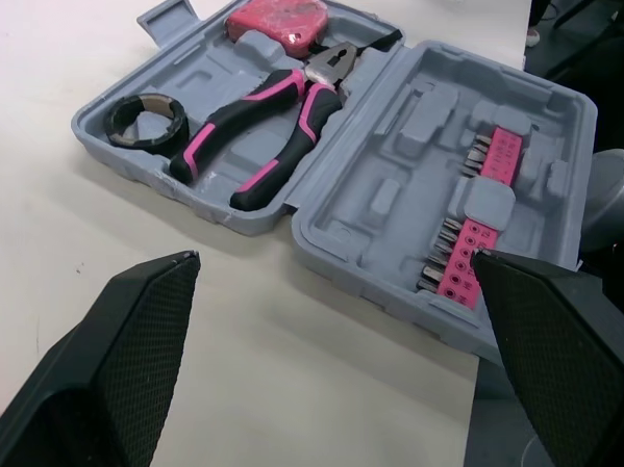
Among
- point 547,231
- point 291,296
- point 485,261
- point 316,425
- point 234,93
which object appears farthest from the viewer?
point 234,93

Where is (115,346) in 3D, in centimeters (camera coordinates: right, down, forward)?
(-2.9, 1.7, 6.0)

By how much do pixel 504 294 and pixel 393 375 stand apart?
86 mm

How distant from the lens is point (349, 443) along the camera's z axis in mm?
147

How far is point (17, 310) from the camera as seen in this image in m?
0.16

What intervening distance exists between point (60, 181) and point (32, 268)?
4.9cm

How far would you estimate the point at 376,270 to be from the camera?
178 mm

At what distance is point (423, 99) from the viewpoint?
0.799 feet

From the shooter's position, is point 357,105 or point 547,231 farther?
point 357,105

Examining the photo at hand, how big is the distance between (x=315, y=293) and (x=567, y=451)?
118 mm

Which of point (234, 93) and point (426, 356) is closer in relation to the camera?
point (426, 356)

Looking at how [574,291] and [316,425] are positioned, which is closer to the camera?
[574,291]

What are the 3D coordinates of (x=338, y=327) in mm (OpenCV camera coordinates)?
(11, 39, 170)

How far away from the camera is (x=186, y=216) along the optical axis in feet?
0.64

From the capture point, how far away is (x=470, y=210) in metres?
0.19

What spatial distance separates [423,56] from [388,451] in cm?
23.6

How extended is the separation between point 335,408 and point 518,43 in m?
0.30

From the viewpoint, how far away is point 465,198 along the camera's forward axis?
20.2cm

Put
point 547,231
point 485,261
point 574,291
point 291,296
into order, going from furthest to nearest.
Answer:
point 547,231
point 291,296
point 485,261
point 574,291

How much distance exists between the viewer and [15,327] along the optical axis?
0.16m

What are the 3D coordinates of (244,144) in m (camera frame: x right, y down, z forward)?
(-0.036, -0.048, 0.215)

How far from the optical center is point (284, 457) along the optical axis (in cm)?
14.3

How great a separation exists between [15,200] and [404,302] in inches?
7.32
